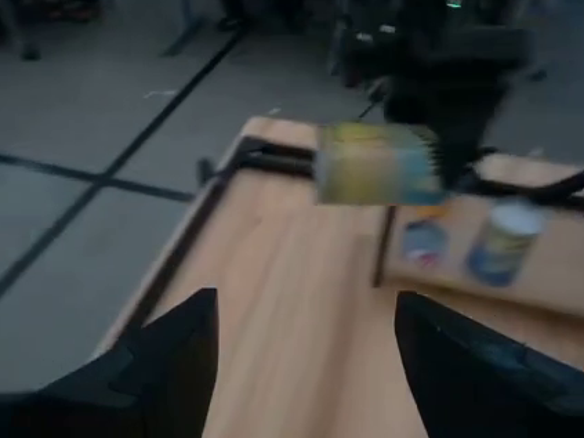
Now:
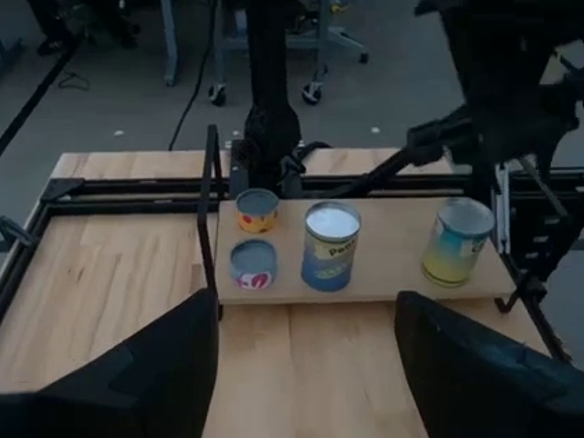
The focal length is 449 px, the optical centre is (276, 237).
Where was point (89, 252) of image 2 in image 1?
[268, 204]
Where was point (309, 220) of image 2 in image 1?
[496, 214]
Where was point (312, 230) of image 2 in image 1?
[497, 224]
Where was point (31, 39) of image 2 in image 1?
[212, 16]
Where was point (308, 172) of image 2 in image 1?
[483, 173]
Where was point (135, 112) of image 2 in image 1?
[293, 95]
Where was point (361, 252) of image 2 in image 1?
[534, 257]
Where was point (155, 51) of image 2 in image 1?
[321, 40]
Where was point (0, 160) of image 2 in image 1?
[170, 118]
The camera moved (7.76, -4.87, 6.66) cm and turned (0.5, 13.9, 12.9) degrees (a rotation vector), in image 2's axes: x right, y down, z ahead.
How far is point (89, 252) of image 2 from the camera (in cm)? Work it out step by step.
In image 1: (268, 204)
Lens distortion: small
Without the rotation = (268, 204) rotated by (-0.5, -13.9, -12.9) degrees = (150, 222)
Shift in x = 150 - 89 = 61 px
Pixels from centre = 150 - 276 = -126 px
Depth = (focal length * move right - pixels from centre * move ahead) / shift = (449 * 7.76 - (-126) * 6.66) / 61 = (3484.24 - (-839.16)) / 61 = 4323.4 / 61 = 70.9 cm
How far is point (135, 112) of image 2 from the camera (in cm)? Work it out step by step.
In image 1: (293, 95)
Lens distortion: small
Without the rotation = (293, 95) rotated by (-0.5, -13.9, -12.9) degrees = (151, 107)
Shift in x = 151 - 135 = 16 px
Pixels from centre = 151 - 276 = -125 px
Depth = (focal length * move right - pixels from centre * move ahead) / shift = (449 * 7.76 - (-125) * 6.66) / 16 = (3484.24 - (-832.5)) / 16 = 4316.74 / 16 = 269.8 cm
